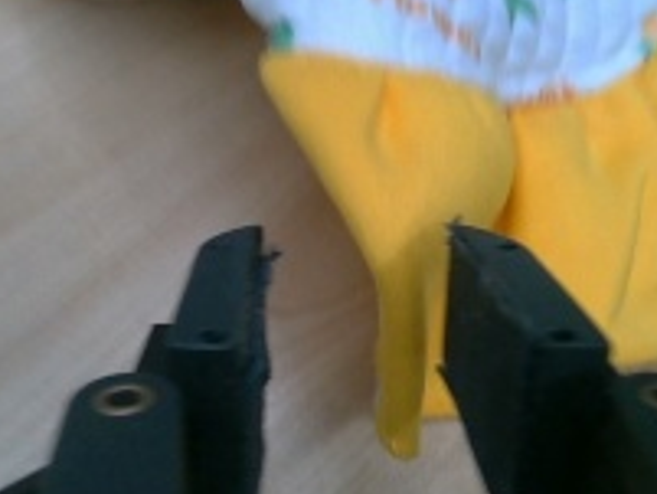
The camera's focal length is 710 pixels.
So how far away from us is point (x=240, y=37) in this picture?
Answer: The depth is 200 mm.
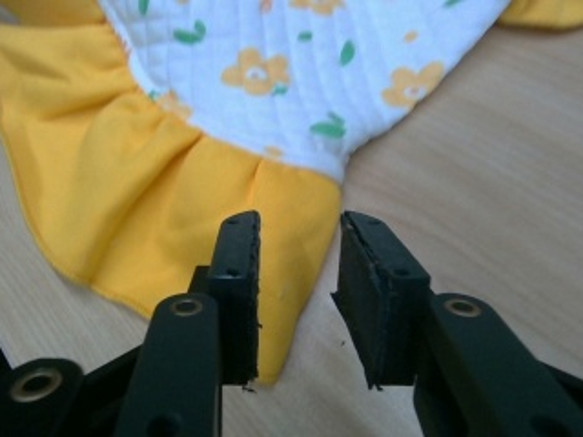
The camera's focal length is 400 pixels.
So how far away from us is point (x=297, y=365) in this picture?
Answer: The depth is 131 mm.
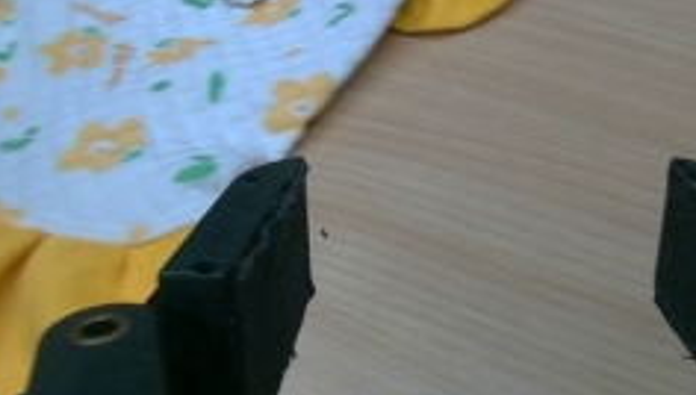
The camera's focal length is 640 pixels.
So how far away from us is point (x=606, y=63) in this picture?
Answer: The depth is 244 mm.
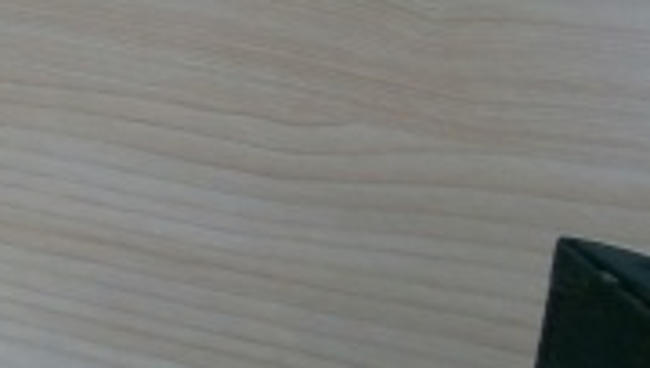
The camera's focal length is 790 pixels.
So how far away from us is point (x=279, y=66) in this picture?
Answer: The depth is 218 mm.
